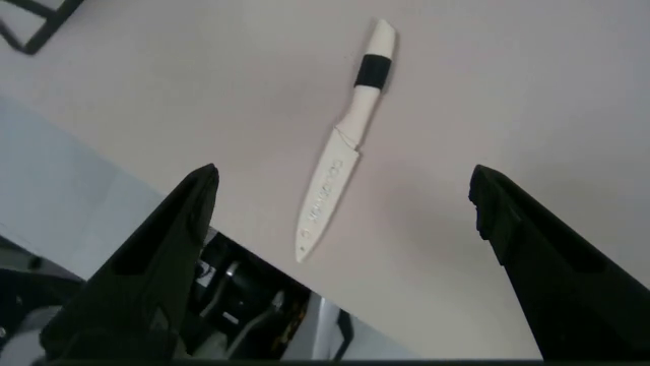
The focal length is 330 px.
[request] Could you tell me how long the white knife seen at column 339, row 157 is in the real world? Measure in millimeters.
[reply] 186 millimeters.
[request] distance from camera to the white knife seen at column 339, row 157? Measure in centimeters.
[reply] 24.9 centimeters.
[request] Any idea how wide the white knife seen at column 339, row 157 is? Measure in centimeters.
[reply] 2.2 centimeters.
